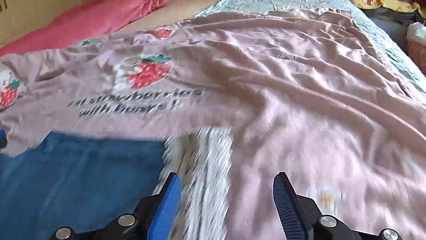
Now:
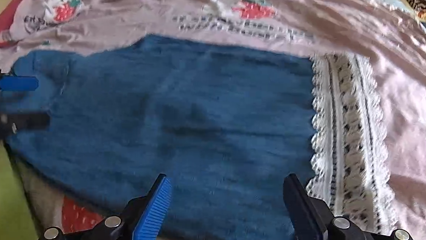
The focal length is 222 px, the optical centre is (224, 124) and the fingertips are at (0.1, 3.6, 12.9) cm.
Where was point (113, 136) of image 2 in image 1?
out of view
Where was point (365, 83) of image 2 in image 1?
[212, 169]
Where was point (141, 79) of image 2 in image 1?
[37, 193]
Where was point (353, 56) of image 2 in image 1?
[207, 133]
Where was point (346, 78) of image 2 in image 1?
[191, 166]
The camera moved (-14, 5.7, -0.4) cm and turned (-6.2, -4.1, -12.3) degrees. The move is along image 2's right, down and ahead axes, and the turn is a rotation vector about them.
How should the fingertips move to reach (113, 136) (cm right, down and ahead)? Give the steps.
Match in image 1: out of view, so can't triangulate
Depth by eye ≈ 17.9 cm
Right of the camera ≈ -9.9 cm
Down from the camera ≈ 1.0 cm
From the fingertips = (right, down, depth) - fingertips = (-9.9, 1.0, 17.9) - (0.1, 3.6, 12.9) = (-10.0, -2.6, 5.0) cm
If I closed now, would that point be between the fingertips? no
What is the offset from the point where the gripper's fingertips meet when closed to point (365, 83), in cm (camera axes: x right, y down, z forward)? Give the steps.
Match in image 1: (212, 169)
Lens distortion: too large to triangulate
Depth by eye ≈ 17.9 cm
Right of the camera ≈ 13.5 cm
Down from the camera ≈ -3.9 cm
From the fingertips = (right, down, depth) - fingertips = (13.5, -3.9, 17.9) - (0.1, 3.6, 12.9) = (13.4, -7.5, 5.0) cm
If I closed now, would that point be between the fingertips? no
